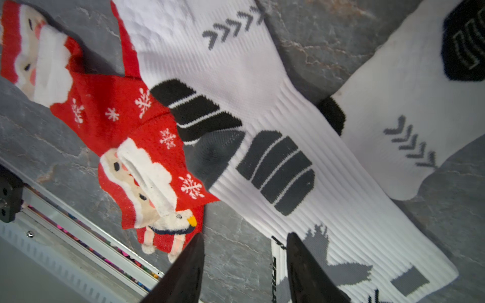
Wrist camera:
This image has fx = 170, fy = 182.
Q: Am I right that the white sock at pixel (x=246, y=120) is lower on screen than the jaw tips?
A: No.
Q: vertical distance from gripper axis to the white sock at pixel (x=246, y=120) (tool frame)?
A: Up by 0.052 m.
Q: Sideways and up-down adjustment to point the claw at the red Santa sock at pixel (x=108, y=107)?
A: Left by 0.123 m, up by 0.049 m.
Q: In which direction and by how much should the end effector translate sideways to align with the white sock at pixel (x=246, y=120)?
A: Right by 0.001 m.
